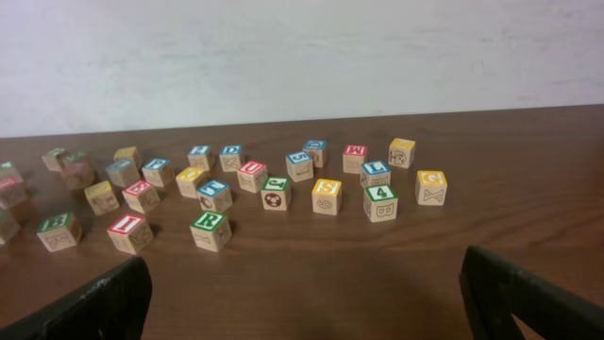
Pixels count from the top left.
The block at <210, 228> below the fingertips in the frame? No.
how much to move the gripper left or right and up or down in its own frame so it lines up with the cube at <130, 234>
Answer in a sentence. The in-plane displacement from the gripper axis to the cube at <130, 234> amounts to 7.2in to the left and 5.1in down.
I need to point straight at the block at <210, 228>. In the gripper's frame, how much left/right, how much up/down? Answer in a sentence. The gripper should go 3.7in to the left and 4.7in down.
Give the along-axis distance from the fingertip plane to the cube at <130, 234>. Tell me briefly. Approx. 7.7in.
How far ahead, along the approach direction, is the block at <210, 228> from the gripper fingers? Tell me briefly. 7.6in in the pointing direction.
